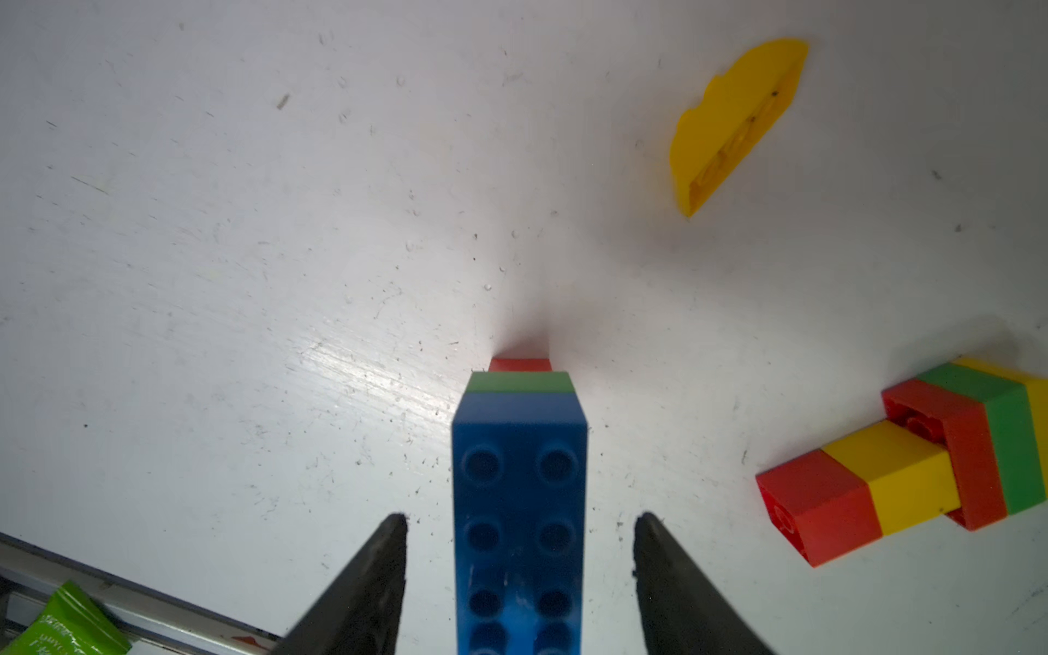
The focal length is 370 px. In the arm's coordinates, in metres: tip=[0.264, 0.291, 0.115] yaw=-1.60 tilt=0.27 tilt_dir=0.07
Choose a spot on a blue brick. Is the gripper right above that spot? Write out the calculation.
Blue brick: at (520, 442)
Where the gripper would land: (523, 533)
Error right in the image ≈ -0.001 m
Error up in the image ≈ 0.027 m
Image right, in the arm's axes = (cos(yaw), sin(yaw)) = (cos(-1.60), sin(-1.60)) = (-0.029, -1.000)
Image up, in the arm's axes = (-sin(yaw), cos(yaw)) = (1.000, -0.029)
Move = error right × image right + error up × image up = -0.001 × (-0.029, -1.000) + 0.027 × (1.000, -0.029) = (0.027, 0.000) m
New position = tip + move = (0.264, 0.291) + (0.027, 0.000) = (0.291, 0.291) m
Distance to move = √(0.027² + 0.000²) = 0.027 m
Lined up (within 0.02 m)? 0.027 ≥ 0.02, so no
